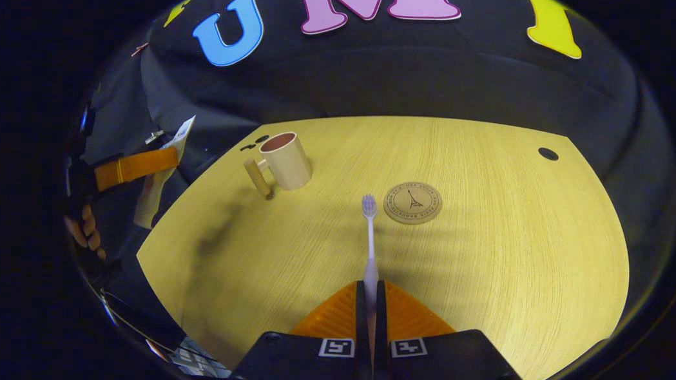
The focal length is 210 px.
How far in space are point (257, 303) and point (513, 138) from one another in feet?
2.062

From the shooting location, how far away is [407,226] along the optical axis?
0.865 feet

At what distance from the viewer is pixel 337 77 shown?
0.489m

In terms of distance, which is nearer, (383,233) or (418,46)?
(383,233)

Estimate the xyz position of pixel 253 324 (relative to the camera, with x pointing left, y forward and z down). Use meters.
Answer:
(0.118, 0.200, 0.195)

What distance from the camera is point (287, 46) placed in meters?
0.423

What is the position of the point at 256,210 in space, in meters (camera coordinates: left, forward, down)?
(0.157, 0.375, 0.044)

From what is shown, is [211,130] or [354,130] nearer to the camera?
[354,130]

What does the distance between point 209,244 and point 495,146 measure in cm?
63.4

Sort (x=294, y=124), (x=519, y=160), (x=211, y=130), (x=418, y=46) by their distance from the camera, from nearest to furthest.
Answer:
(x=519, y=160) → (x=418, y=46) → (x=294, y=124) → (x=211, y=130)

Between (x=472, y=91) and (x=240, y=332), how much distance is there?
68.8cm

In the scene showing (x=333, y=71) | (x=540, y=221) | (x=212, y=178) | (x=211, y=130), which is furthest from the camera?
(x=211, y=130)

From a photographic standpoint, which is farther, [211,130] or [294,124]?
[211,130]

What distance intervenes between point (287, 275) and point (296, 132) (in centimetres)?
49.4

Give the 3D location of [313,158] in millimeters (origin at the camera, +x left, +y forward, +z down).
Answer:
(56, 463, -81)

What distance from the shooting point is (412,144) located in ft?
1.362

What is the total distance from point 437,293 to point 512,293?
0.312 ft

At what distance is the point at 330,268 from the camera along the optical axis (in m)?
0.246

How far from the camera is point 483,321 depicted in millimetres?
134

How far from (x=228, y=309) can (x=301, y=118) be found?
0.658 m

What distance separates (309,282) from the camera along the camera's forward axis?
0.776 feet

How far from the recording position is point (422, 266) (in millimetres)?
213

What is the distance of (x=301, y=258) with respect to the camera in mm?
268
